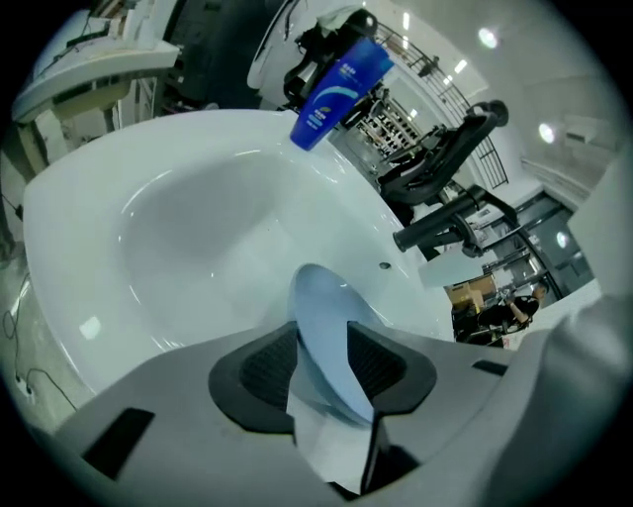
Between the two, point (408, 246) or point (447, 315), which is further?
point (447, 315)

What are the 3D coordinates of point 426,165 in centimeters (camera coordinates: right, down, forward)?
(54.1, -43.6, 59.9)

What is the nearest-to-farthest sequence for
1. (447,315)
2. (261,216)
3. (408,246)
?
1. (261,216)
2. (408,246)
3. (447,315)

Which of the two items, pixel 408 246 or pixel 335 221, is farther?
pixel 408 246

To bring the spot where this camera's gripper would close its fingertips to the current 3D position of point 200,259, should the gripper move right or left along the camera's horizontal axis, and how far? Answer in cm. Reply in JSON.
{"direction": "left", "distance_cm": 9.0}

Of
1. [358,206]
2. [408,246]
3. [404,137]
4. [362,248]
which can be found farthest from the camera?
[404,137]

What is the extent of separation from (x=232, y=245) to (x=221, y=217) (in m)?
0.024

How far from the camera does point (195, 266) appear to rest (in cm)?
8.4

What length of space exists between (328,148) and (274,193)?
0.186 meters

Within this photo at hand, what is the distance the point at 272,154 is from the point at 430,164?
0.804 meters

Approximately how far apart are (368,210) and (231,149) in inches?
8.62

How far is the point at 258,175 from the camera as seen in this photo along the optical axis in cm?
13.7

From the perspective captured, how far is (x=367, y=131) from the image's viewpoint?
13.137 ft

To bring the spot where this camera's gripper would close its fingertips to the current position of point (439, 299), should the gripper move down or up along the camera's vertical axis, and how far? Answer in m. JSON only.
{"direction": "down", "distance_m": 0.074}

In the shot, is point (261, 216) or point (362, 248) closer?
point (261, 216)

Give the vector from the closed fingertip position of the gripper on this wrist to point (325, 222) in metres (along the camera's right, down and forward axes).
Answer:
(-0.001, -0.089, 0.067)

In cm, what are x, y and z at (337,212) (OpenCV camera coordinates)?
(2.4, -5.3, 19.7)

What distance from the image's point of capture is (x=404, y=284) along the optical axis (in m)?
0.242

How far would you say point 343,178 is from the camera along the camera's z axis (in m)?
0.238

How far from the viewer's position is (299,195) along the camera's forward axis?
0.539 feet

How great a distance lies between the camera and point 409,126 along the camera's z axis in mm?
3426

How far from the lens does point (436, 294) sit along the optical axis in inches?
12.57

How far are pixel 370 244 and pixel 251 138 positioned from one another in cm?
21.6

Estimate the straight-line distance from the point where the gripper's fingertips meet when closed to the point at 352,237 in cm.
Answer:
12.3

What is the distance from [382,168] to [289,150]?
3.514 m

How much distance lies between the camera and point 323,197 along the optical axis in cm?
19.0

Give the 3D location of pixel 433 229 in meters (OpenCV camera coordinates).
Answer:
(0.203, -0.041, 0.227)
